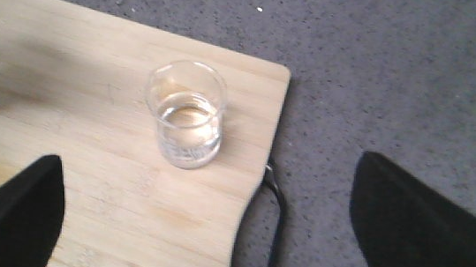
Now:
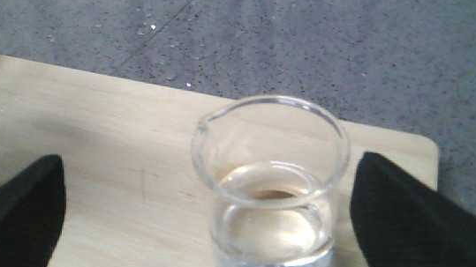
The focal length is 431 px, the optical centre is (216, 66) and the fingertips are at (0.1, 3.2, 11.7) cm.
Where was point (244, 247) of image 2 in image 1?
[174, 138]
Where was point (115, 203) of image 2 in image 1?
[94, 107]
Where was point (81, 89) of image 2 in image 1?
[52, 15]
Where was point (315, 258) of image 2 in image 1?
[210, 142]
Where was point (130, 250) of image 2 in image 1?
[107, 135]
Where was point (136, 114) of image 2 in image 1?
[98, 40]
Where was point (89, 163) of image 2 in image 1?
[71, 78]
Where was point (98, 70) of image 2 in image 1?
out of view
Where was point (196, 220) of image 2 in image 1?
[145, 118]
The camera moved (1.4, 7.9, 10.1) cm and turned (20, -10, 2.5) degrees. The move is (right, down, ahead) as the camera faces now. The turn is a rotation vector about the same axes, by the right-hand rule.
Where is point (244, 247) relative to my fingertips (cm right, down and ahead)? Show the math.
In image 1: (174, 138)
Lens distortion: small
Without the rotation = (174, 138) rotated by (-20, 10, -2.5) degrees = (257, 310)
Shift in y = 310 − 247 = 63 px
Pixels from centre = 310 − 66 = 244 px
Depth = (focal length × move down − pixels from centre × move ahead) ÷ shift = (431 × 7.9 − 244 × 10.1) ÷ 63 = (3404.9 − 2464.4) ÷ 63 = 940.5 ÷ 63 = 14.9 cm
Right of the camera = (x − centre x) × depth ÷ focal length = (244 − 216) × 14.9 ÷ 431 = 1.0 cm
Down from the camera = (y − centre y) × depth ÷ focal length = (247 − 66) × 14.9 ÷ 431 = 6.3 cm
From the fingertips = (right, down, depth) − fingertips = (1.0, 6.3, 14.9) − (0.1, 3.2, 11.7) = (0.9, 3.1, 3.2) cm
Between the fingers? no
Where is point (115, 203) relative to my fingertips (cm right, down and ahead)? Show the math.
In image 1: (94, 107)
Lens distortion: small
Without the rotation = (94, 107) rotated by (-20, 10, -2.5) degrees = (170, 271)
Shift in y = 271 − 203 = 68 px
Pixels from centre = 271 − 66 = 205 px
Depth = (focal length × move down − pixels from centre × move ahead) ÷ shift = (431 × 7.9 − 205 × 10.1) ÷ 68 = (3404.9 − 2070.5) ÷ 68 = 1334.4 ÷ 68 = 19.6 cm
Right of the camera = (x − centre x) × depth ÷ focal length = (115 − 216) × 19.6 ÷ 431 = -4.6 cm
Down from the camera = (y − centre y) × depth ÷ focal length = (203 − 66) × 19.6 ÷ 431 = 6.2 cm
From the fingertips = (right, down, depth) − fingertips = (-4.6, 6.2, 19.6) − (0.1, 3.2, 11.7) = (-4.7, 3.0, 7.9) cm
Between the fingers? no
